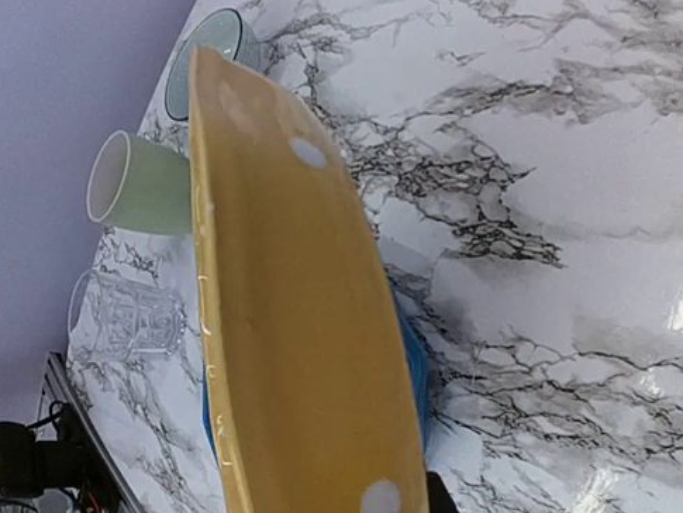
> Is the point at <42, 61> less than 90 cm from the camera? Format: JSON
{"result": true}
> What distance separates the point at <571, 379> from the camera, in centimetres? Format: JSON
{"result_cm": 22.2}
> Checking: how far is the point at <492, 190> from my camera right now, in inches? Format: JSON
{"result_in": 10.6}
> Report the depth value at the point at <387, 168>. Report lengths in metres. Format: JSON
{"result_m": 0.320}
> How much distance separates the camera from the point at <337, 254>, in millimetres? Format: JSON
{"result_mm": 60}
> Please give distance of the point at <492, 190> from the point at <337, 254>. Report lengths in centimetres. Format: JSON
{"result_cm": 23.0}
